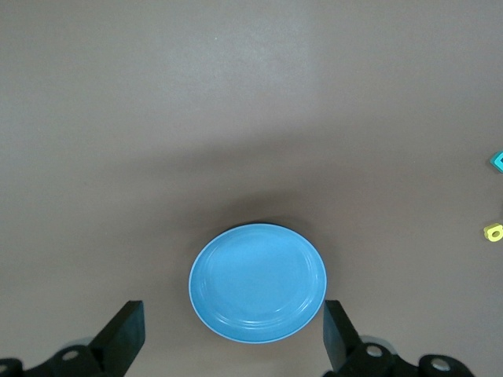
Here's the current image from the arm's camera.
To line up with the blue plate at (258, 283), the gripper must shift right.
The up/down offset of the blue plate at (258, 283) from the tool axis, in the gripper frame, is 100 mm down.
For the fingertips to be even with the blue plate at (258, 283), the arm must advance 285 mm.
